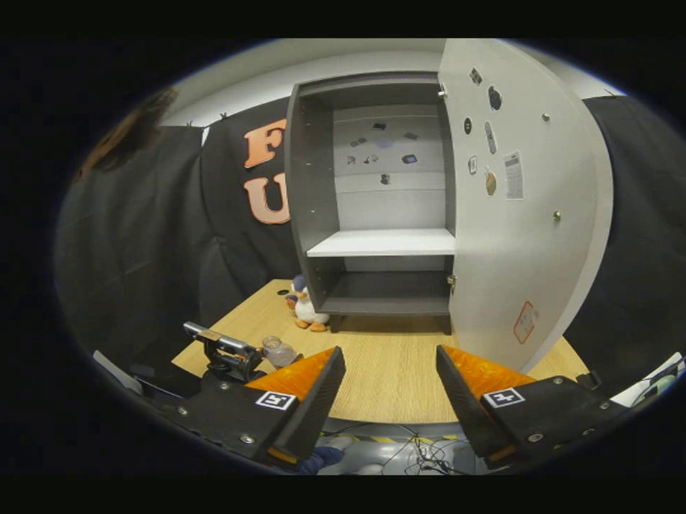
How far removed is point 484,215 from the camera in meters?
0.265

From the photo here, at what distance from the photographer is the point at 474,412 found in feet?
0.170

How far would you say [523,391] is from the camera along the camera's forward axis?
0.046 metres

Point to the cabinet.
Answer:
[379,207]

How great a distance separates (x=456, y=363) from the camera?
3.99 inches

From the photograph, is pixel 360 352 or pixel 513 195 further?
pixel 360 352

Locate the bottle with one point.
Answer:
(279, 352)

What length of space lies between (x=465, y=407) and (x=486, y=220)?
0.939 ft

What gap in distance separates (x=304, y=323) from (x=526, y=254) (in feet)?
2.065

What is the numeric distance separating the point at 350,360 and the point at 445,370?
424 mm

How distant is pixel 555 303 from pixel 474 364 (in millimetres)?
89

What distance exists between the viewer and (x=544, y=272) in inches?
4.62

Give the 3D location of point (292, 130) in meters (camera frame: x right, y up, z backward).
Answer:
(-0.146, 0.353, -0.425)

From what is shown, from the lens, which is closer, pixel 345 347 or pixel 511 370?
pixel 511 370

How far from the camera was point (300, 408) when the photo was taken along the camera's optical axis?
0.070 meters

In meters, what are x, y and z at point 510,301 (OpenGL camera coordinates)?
(0.184, -0.054, -0.181)

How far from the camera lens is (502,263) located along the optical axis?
209 millimetres

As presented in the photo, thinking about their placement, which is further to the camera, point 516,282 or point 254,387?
point 516,282

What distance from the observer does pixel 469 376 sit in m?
0.082
